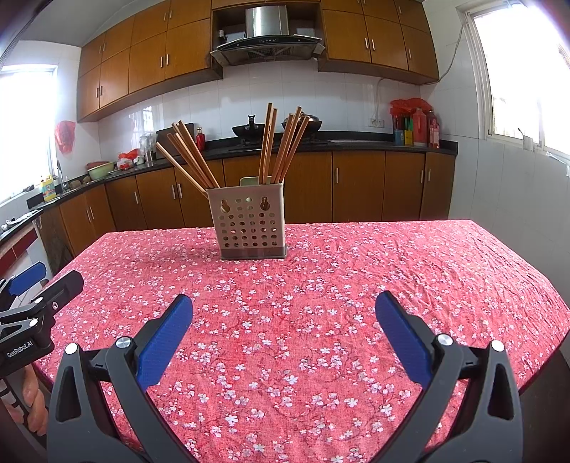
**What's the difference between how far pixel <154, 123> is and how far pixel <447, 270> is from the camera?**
Roughly 1.42 meters

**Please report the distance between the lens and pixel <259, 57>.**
Roughly 1.45 meters

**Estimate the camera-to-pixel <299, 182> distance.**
Roughly 1.50 meters

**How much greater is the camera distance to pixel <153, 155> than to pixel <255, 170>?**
Roughly 0.35 meters

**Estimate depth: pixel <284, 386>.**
Roughly 0.18 meters

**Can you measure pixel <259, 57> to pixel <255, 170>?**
Roughly 1.08 meters

